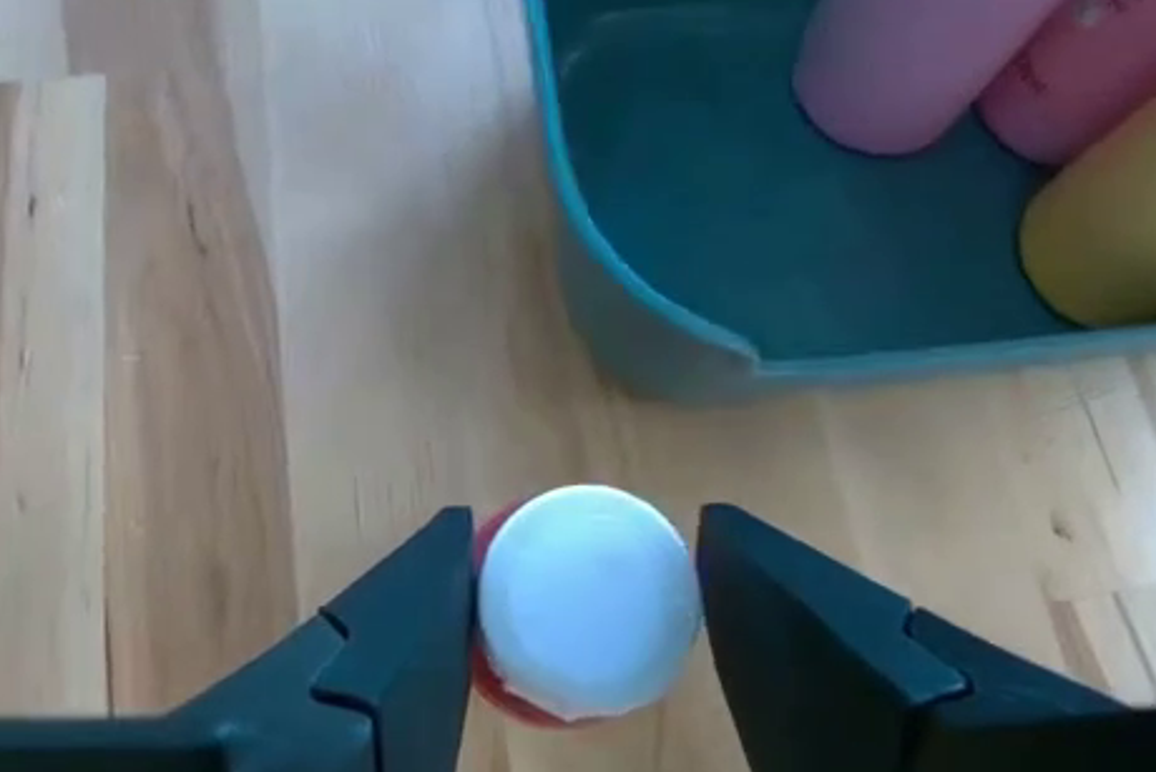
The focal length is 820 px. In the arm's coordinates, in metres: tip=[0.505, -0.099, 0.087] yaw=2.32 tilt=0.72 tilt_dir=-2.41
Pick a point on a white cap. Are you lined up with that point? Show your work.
White cap: pixel (589, 582)
Spot straight below the gripper: (602, 532)
Offset right in the image ≈ -0.003 m
Offset up in the image ≈ -0.007 m
Image right, in the arm's axes = (cos(yaw), sin(yaw)) = (cos(2.32), sin(2.32)) = (-0.681, 0.732)
Image up, in the arm's axes = (-sin(yaw), cos(yaw)) = (-0.732, -0.681)
Move = offset right · image right + offset up · image up = -0.003 · (-0.681, 0.732) + (-0.007) · (-0.732, -0.681) = (0.007, 0.003) m
Goal = tip + move = (0.505, -0.099) + (0.007, 0.003) = (0.512, -0.096) m
Distance to move = √(0.007² + 0.003²) = 0.008 m
Lined up (within 0.02 m)? 0.008 < 0.02, so yes
